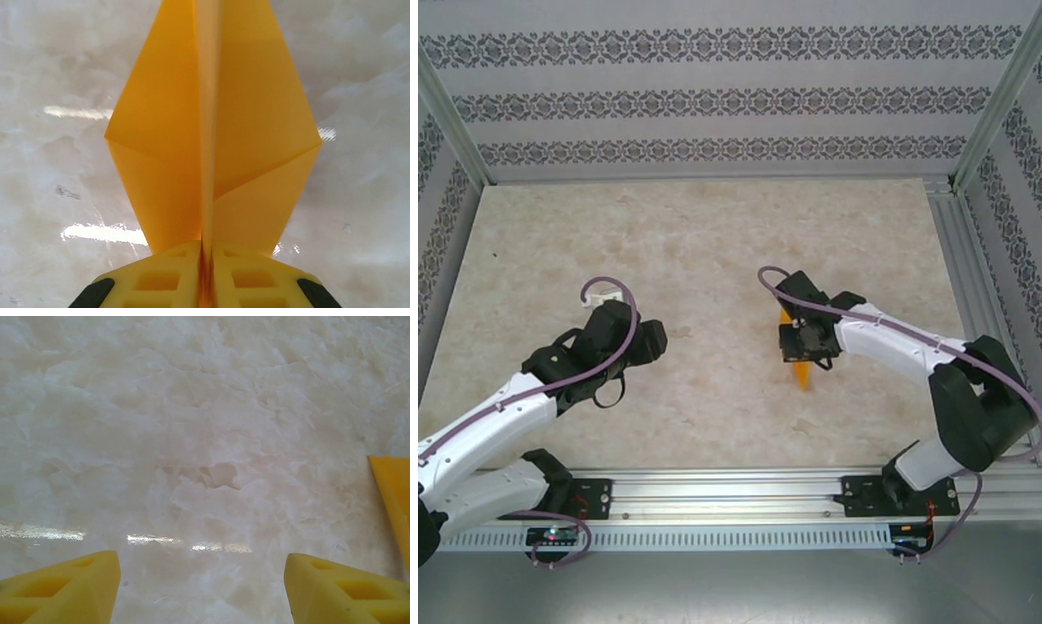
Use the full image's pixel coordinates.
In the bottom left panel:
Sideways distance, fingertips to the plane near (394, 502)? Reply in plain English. The arm's lateral step to align the jaws with the plane near (394, 502) is 22.4 centimeters to the right.
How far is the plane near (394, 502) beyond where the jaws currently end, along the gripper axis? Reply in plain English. The gripper's remaining advance to be level with the plane near (394, 502) is 17.8 centimeters.
